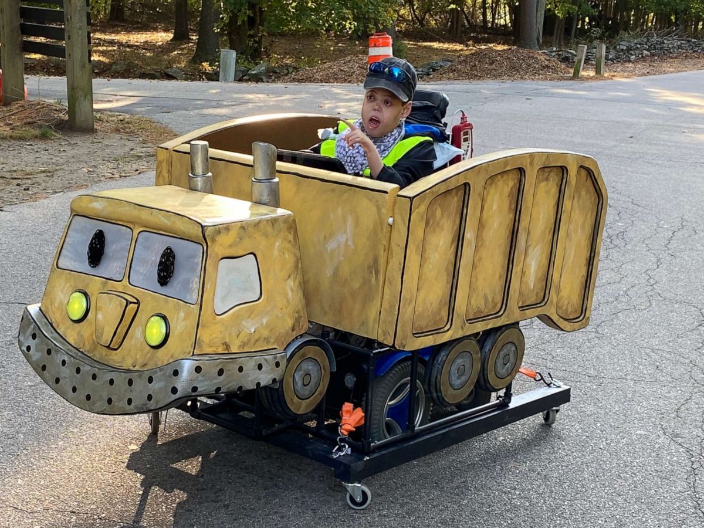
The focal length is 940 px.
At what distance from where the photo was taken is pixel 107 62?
2548cm

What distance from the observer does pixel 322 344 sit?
3.16 metres

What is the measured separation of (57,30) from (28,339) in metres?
9.89

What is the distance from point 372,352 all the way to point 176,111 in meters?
11.2

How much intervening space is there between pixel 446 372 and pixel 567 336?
195 cm

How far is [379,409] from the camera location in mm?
3286

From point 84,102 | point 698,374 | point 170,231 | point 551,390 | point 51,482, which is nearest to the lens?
point 170,231

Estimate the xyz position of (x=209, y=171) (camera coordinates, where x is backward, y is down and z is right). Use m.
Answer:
(-3.54, -0.35, -0.54)

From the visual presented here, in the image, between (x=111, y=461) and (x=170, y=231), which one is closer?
(x=170, y=231)

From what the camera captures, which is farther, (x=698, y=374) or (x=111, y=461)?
(x=698, y=374)

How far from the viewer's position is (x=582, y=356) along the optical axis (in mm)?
4921

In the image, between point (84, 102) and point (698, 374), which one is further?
point (84, 102)

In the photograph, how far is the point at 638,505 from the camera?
344 cm

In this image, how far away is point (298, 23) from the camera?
81.7 ft

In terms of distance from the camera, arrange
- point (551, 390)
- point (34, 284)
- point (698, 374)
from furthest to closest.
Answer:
point (34, 284) → point (698, 374) → point (551, 390)

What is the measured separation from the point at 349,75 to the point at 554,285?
57.0ft

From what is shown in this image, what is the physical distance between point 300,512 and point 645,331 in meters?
2.81

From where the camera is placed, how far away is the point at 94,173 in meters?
8.97

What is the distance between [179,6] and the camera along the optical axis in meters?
32.6

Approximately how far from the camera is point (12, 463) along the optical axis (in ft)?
11.6

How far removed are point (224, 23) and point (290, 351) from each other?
964 inches

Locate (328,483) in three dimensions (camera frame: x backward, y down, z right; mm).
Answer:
(-3480, 810, -88)

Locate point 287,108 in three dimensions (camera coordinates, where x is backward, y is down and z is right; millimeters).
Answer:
(-14253, -2351, -982)
